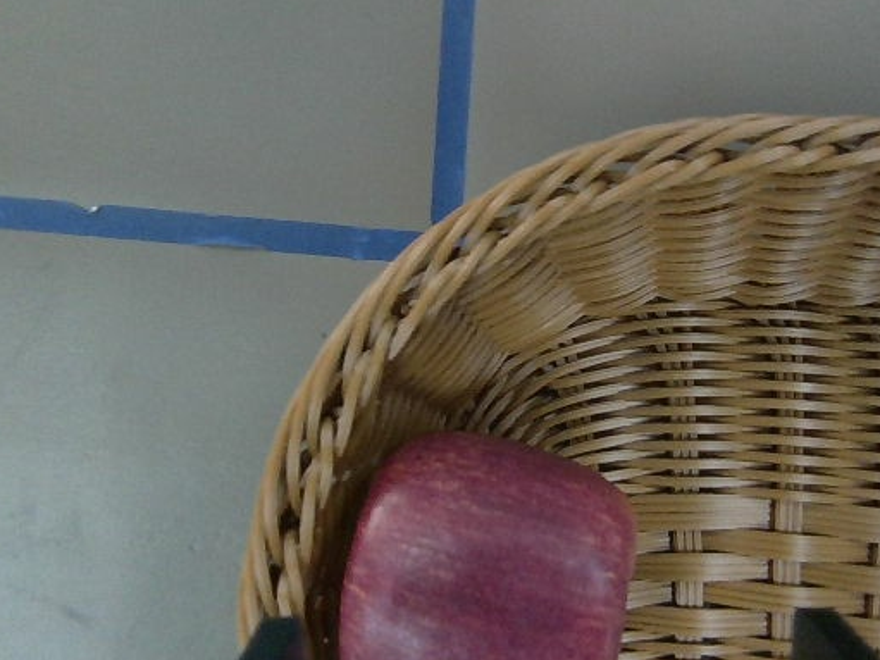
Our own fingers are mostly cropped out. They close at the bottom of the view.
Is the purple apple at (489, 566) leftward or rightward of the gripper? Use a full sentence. The lateral correction needed for the purple apple at (489, 566) is to the left.
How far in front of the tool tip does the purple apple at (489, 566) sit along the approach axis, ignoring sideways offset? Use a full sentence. The purple apple at (489, 566) lies ahead of the gripper tips, along the gripper axis, by 0.7 in.
